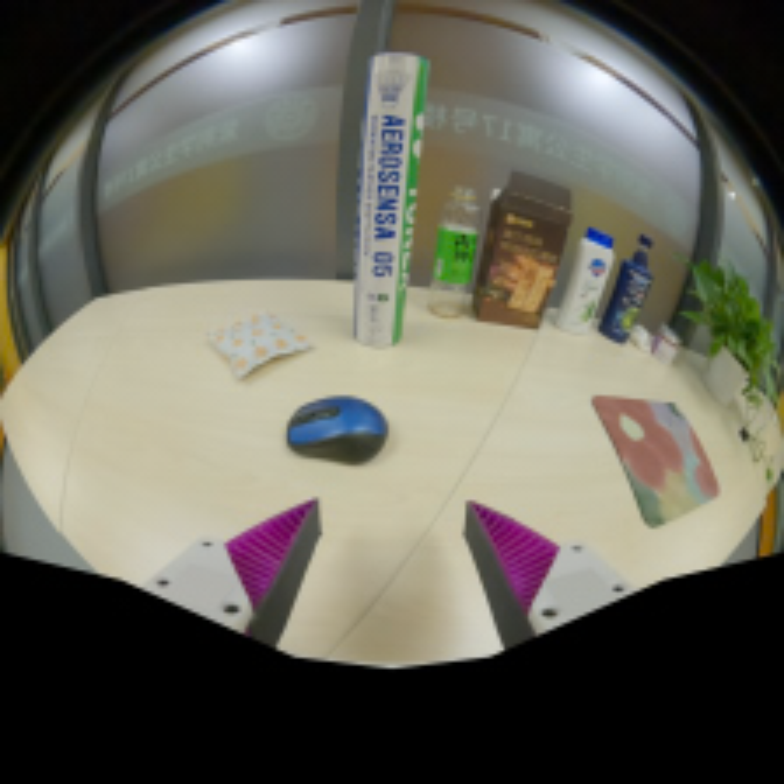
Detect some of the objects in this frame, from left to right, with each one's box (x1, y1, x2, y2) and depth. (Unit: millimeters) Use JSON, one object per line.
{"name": "patterned tissue packet", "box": [206, 312, 312, 378], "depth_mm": 362}
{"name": "blue computer mouse", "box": [287, 396, 388, 466], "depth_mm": 251}
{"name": "clear plastic bottle", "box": [427, 186, 480, 318], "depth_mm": 378}
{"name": "brown cardboard box", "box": [472, 172, 570, 329], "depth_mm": 362}
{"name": "white bottle", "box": [556, 228, 616, 332], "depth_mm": 385}
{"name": "dark blue bottle", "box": [598, 234, 654, 343], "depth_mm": 408}

